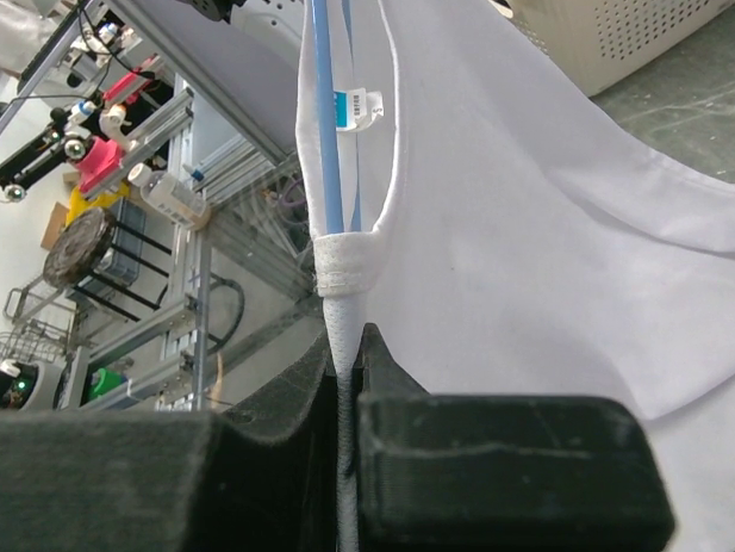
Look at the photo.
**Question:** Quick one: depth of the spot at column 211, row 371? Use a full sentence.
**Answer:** The spot at column 211, row 371 lies at roughly 0.774 m from the camera.

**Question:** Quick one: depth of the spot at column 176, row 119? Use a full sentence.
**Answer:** The spot at column 176, row 119 lies at roughly 1.250 m from the camera.

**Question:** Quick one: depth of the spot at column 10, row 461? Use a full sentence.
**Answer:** The spot at column 10, row 461 lies at roughly 0.032 m from the camera.

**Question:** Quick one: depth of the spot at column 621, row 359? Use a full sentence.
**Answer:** The spot at column 621, row 359 lies at roughly 0.396 m from the camera.

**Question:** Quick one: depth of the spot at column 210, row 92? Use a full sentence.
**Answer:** The spot at column 210, row 92 lies at roughly 0.776 m from the camera.

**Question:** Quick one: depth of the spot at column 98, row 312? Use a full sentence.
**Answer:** The spot at column 98, row 312 lies at roughly 2.557 m from the camera.

